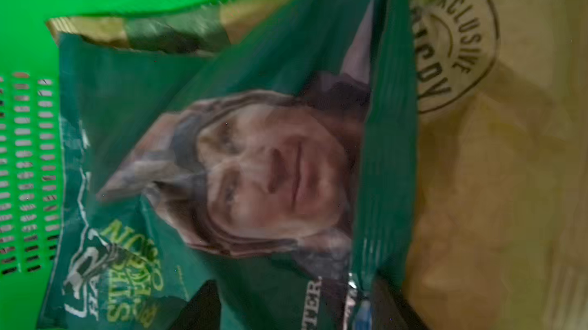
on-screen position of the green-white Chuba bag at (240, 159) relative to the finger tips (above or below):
above
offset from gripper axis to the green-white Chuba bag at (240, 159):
left 22 millimetres; up 36 millimetres
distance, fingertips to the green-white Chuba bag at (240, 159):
50 millimetres
